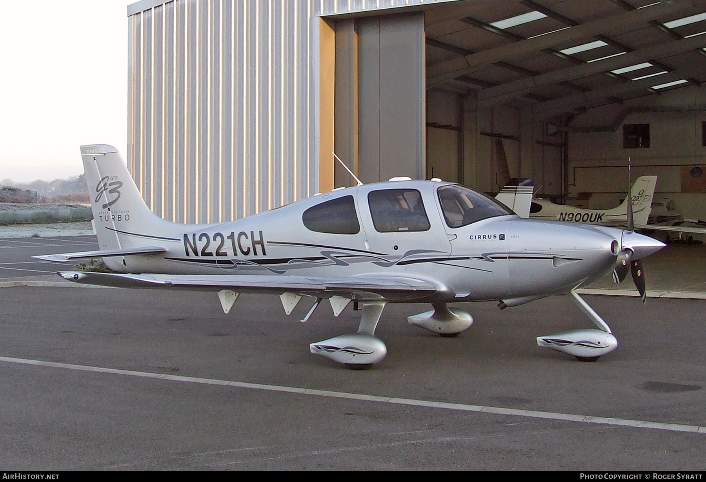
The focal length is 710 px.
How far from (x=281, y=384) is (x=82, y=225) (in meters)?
43.7

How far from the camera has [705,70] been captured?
27.4 meters

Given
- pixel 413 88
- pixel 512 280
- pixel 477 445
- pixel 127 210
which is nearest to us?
pixel 477 445

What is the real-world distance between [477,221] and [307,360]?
2.25 metres

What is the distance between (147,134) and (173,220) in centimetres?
221

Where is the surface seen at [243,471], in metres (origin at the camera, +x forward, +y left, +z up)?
(4.07, 0.63, -1.32)

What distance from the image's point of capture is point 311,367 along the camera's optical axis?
699 centimetres

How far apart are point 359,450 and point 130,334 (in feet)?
17.8

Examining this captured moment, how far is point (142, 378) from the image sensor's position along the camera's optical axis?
660 cm

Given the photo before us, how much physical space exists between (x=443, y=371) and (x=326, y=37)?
30.0 feet

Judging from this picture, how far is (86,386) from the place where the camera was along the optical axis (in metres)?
6.31

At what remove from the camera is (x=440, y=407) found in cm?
546

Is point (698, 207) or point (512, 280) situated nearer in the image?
point (512, 280)

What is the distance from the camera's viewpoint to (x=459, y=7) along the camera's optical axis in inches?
528

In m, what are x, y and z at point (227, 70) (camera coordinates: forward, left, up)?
(15.05, 2.67, 3.63)

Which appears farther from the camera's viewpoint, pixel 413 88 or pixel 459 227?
pixel 413 88

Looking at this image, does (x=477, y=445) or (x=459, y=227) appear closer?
(x=477, y=445)

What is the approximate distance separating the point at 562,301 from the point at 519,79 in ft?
53.9

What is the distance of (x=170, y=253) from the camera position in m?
8.72

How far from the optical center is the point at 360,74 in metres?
14.3

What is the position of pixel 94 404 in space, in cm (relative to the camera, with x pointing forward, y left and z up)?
(568, 207, -131)

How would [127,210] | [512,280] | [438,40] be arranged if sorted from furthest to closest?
[438,40], [127,210], [512,280]

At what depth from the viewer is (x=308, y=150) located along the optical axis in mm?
14133
